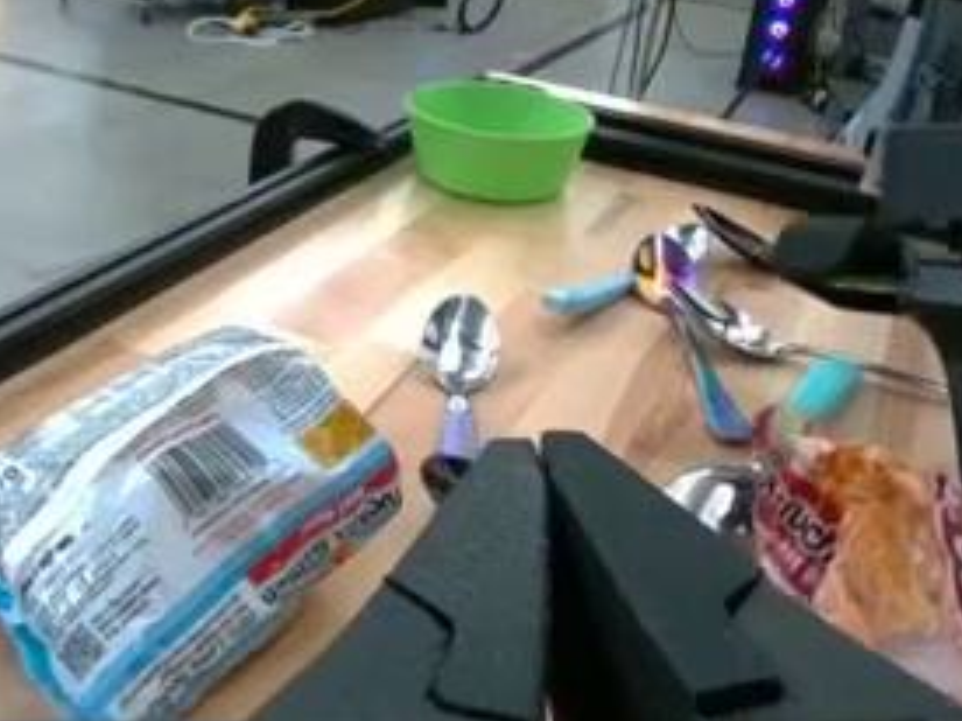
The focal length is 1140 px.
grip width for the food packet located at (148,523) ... 4.4 inches
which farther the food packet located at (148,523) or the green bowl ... the green bowl
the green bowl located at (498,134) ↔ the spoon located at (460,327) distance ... 8.7 inches
